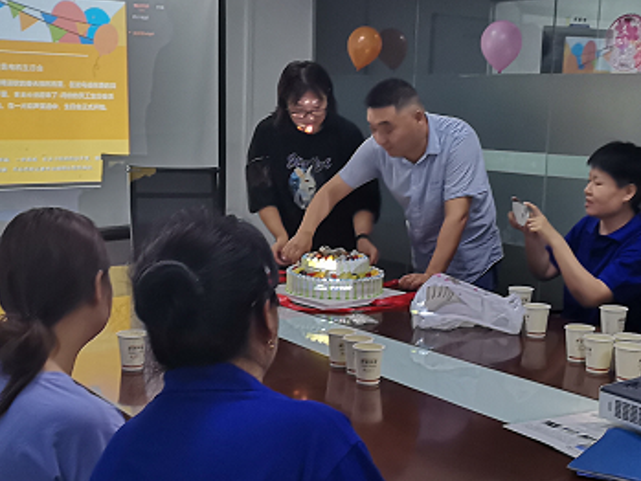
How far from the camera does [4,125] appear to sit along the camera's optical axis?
4985mm

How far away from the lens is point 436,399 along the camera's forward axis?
2.00m

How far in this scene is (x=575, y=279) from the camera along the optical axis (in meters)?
2.80

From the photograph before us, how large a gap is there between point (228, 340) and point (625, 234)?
217 cm

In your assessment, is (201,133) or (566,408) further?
(201,133)

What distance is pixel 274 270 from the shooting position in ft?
3.74

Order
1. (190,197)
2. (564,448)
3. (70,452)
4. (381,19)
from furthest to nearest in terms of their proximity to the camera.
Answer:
(381,19), (190,197), (564,448), (70,452)

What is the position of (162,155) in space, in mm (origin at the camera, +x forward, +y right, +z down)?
(5645, -982, -528)

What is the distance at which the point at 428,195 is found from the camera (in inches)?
138

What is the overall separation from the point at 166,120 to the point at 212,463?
4853mm

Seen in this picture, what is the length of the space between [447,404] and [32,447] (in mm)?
984

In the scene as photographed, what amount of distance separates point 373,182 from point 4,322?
258cm

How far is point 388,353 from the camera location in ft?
7.86

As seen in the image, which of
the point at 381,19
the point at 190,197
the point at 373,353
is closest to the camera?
the point at 373,353

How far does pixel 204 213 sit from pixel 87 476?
423 millimetres

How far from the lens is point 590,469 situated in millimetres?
1561

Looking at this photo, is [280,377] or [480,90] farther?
[480,90]

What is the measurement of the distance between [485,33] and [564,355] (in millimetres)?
2832

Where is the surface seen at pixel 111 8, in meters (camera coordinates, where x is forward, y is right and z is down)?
(5.30, -1.22, -1.35)

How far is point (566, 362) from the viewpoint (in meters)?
2.33

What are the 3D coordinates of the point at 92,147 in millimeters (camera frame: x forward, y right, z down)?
(5297, -1330, -539)

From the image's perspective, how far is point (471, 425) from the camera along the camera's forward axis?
1.83 m

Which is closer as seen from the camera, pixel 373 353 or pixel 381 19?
pixel 373 353
